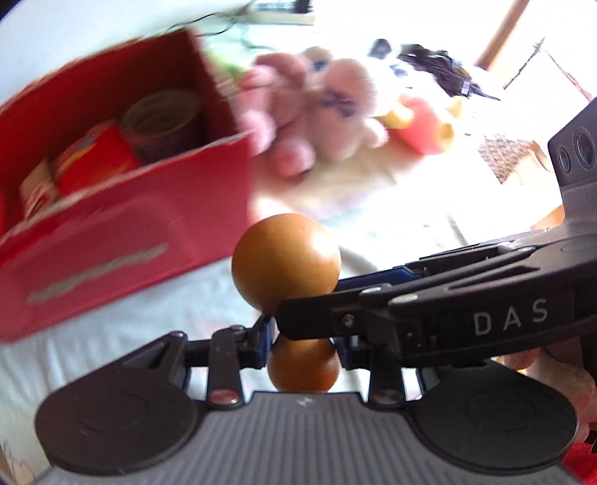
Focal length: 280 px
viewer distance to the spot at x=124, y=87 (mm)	200
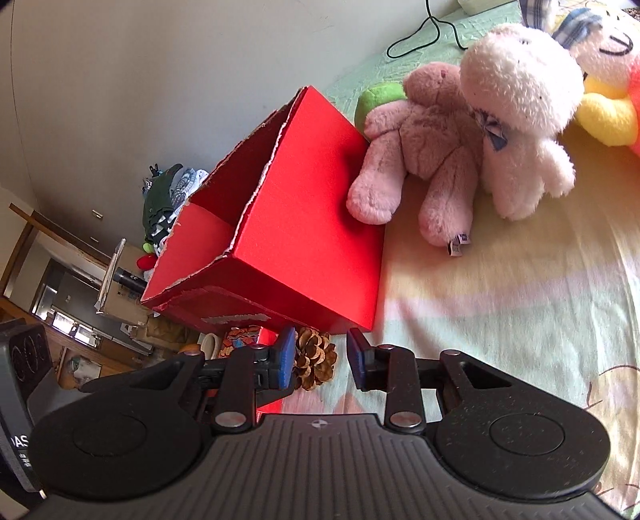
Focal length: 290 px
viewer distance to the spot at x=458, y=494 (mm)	33
